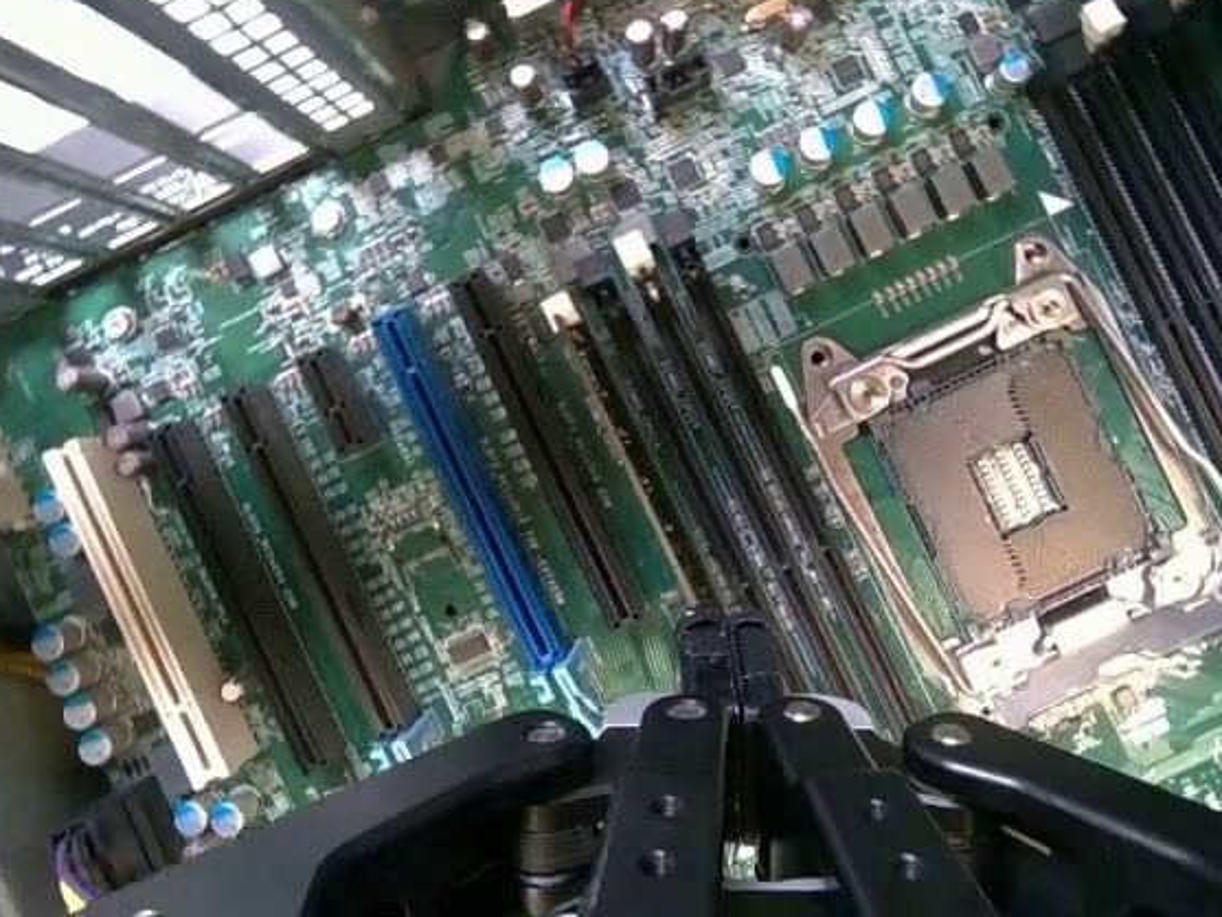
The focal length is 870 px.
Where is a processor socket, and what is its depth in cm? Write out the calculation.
Pixel: (1012, 477)
Edges: (944, 322), (1107, 640)
Size in pixels = sqrt((1107 - 944)^2 + (640 - 322)^2) = 357 px
True size ≈ 8.1 cm
Depth = focal length * true size / size in pixels = 870 * 8.1 / 357 = 19.7 cm
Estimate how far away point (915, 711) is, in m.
0.201
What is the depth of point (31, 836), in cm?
19.3
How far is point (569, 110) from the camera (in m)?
0.208
